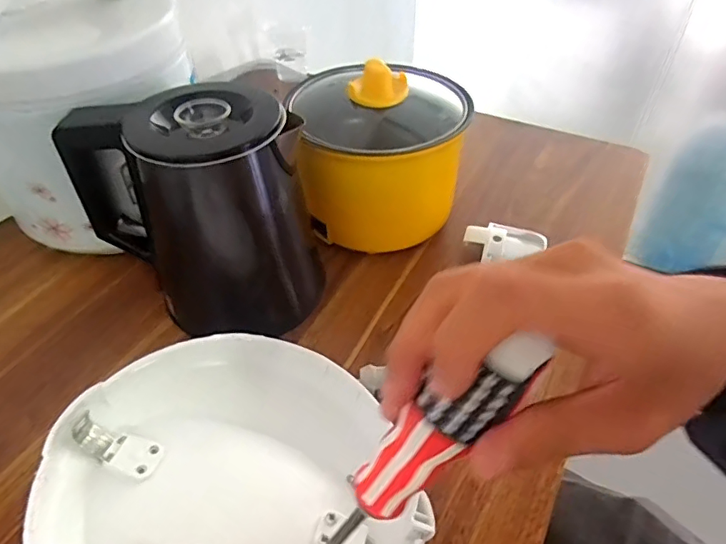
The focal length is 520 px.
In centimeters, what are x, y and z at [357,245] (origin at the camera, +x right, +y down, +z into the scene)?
(-0.5, -2.6, 51.2)

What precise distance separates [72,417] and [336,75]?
14.91 inches

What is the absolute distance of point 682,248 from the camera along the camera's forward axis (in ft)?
4.65

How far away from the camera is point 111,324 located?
45.4 cm

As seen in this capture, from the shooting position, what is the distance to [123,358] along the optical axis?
1.426ft

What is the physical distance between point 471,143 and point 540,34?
92.8 centimetres

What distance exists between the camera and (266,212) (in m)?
0.42

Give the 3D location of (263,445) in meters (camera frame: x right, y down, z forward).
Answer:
(-0.067, 0.116, 0.346)

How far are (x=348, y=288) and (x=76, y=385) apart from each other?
23.8cm

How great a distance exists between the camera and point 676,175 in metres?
1.30

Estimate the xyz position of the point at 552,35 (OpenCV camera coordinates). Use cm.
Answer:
(49.2, -61.4, 134.2)

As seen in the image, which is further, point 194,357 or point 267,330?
point 267,330

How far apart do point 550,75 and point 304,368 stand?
1.41m

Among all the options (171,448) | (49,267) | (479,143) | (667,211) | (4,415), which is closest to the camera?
(171,448)

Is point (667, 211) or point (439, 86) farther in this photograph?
point (667, 211)

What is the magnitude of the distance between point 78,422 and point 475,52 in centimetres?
153.9

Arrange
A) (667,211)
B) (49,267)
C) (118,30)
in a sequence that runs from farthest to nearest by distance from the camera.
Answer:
(667,211) → (49,267) → (118,30)

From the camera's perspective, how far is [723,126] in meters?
1.24

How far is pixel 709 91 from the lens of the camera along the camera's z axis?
3.925 ft

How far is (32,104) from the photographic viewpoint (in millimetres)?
394

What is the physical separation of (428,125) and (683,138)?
3.602 feet

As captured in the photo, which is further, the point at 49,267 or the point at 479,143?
the point at 479,143

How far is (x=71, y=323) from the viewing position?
0.45 metres
